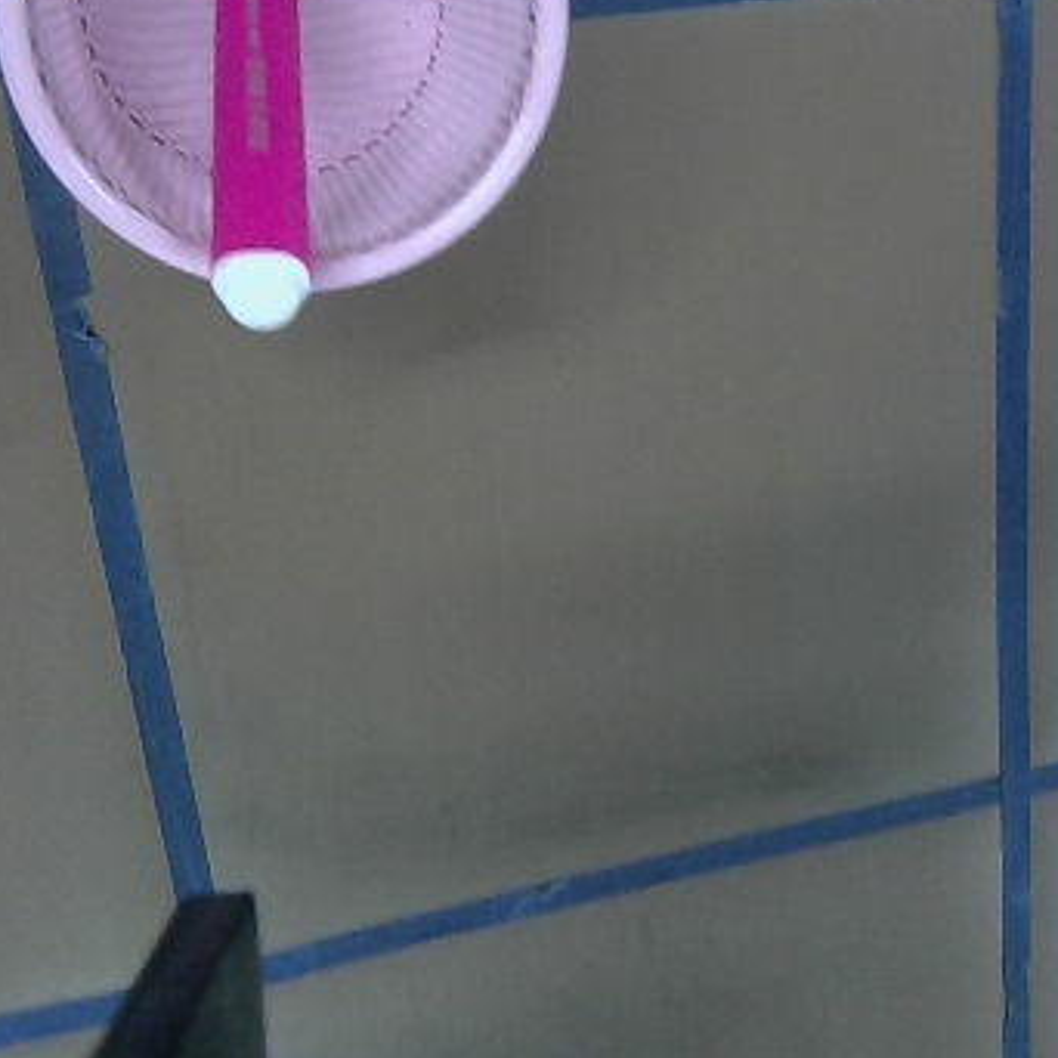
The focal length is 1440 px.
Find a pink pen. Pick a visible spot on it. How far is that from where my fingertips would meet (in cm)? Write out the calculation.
Where the fingertips would meet: pixel (687, 917), depth ≈ 16.0 cm
Pink pen: pixel (261, 245), depth ≈ 22.4 cm
Ahead = object depth - fingertip depth = 22.4 - 16.0 = 6.4 cm
Right of the fingertips ≈ -6.2 cm
Down from the fingertips ≈ -8.1 cm
Distance = √(ahead² + right² + down²) = √(6.4² + (-6.2)² + (-8.1)²) = 12.0 cm
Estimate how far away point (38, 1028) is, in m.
0.378
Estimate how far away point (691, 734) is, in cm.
40.3
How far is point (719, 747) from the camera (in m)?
0.406
